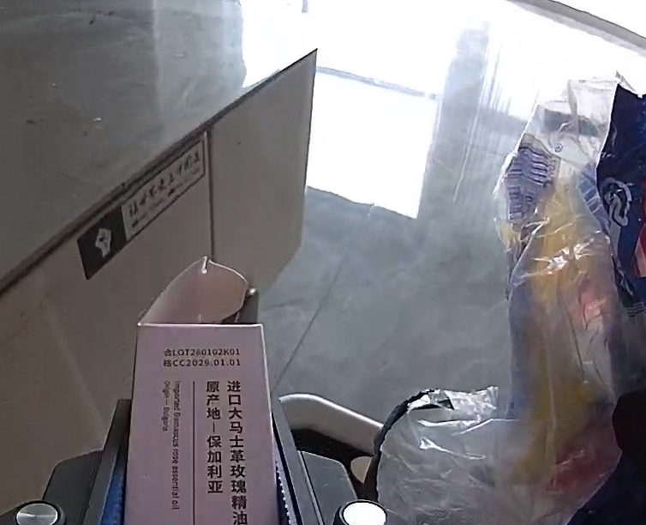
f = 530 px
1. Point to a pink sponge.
I can't tell, because I don't see any pink sponge.
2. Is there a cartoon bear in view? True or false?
false
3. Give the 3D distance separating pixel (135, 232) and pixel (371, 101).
roughly 1202 mm
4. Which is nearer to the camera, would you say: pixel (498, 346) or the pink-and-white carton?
I'd say the pink-and-white carton.
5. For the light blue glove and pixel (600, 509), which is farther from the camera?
I'd need a view that shows the light blue glove, and this one doesn't.
